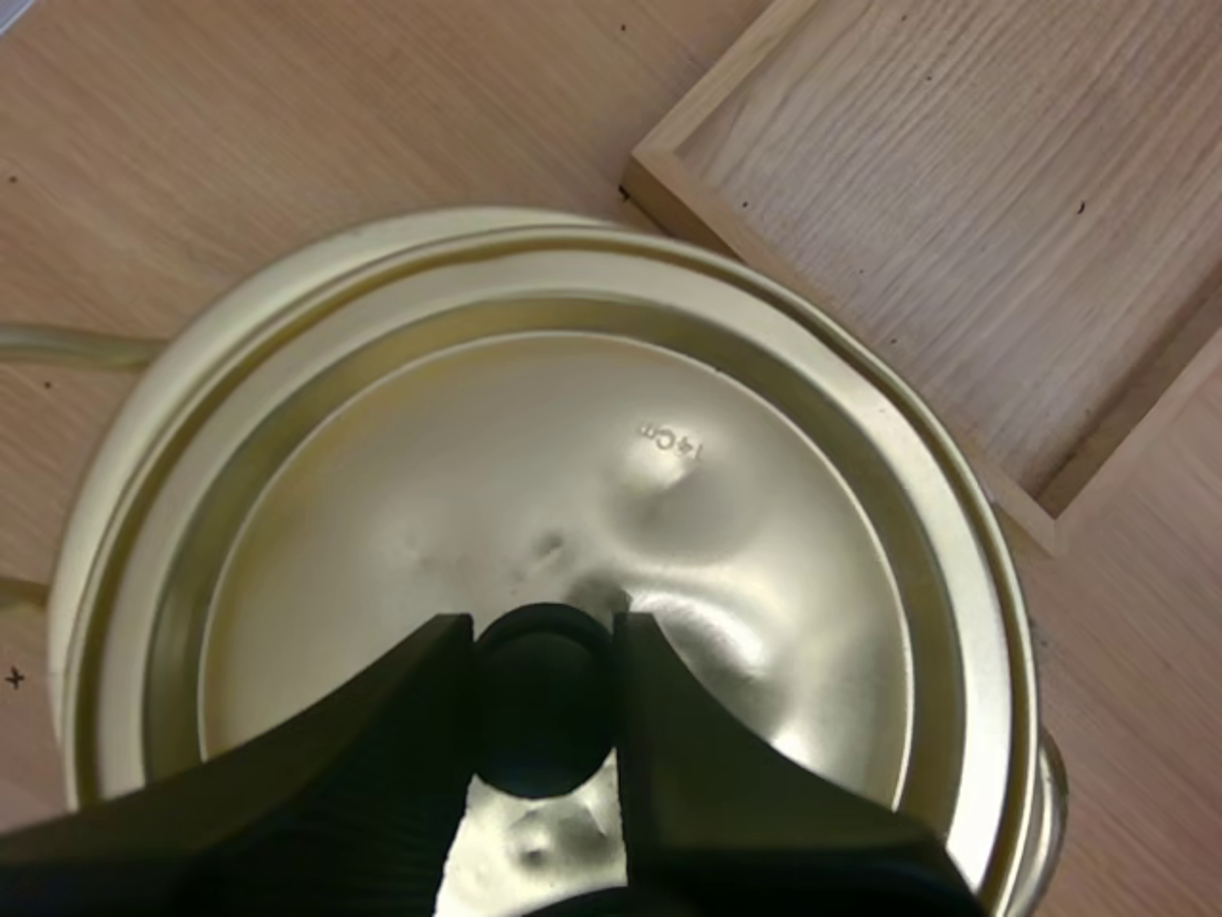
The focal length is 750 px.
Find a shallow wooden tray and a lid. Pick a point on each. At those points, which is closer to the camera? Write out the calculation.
Shallow wooden tray: at (986, 180), depth: about 21.7 cm
Lid: at (503, 411), depth: about 14.2 cm
Comparison: 14.2 < 21.7
Closer to the camera: lid
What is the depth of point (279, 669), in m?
0.140
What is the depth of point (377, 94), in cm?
20.9
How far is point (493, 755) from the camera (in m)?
0.115
